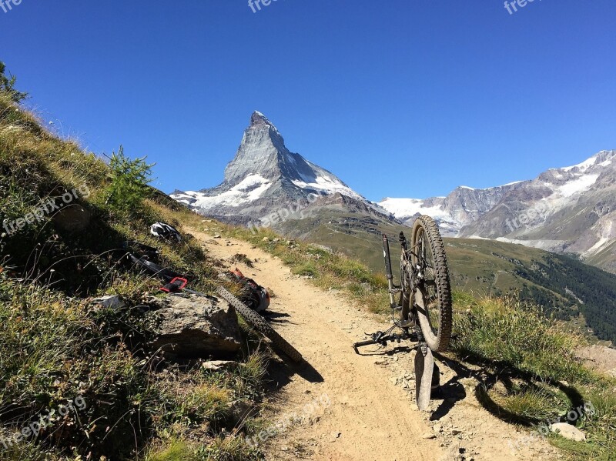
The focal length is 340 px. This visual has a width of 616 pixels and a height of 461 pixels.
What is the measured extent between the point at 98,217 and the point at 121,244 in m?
1.29

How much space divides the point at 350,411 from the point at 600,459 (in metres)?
3.82

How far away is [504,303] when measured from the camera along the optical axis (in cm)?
936

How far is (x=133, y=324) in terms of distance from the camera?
229 inches

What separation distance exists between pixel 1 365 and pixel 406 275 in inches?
282

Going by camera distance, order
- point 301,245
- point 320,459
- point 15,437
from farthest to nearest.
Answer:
1. point 301,245
2. point 320,459
3. point 15,437

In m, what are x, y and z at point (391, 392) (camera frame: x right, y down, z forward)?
(1.79, 3.48, 7.31)

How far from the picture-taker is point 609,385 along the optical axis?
23.9 feet

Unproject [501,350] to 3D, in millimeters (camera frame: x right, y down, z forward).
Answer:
(4405, 2732, 7758)

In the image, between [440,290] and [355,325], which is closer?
[440,290]

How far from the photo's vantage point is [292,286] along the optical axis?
1566cm

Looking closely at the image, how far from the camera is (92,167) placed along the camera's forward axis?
12773mm

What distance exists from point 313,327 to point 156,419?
665 cm

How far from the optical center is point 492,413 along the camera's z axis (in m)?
6.32

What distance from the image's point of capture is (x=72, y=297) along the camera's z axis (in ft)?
18.2

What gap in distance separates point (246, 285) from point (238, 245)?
1262 cm

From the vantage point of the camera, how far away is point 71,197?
742 centimetres

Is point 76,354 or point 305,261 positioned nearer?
point 76,354

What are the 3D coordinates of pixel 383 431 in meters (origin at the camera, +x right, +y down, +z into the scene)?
(1.36, 3.63, 6.16)

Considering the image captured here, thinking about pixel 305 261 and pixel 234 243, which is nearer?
pixel 305 261

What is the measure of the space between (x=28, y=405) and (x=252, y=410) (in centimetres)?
331

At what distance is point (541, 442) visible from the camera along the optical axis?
5.61m

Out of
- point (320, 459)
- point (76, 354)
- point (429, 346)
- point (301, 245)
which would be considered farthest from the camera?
point (301, 245)
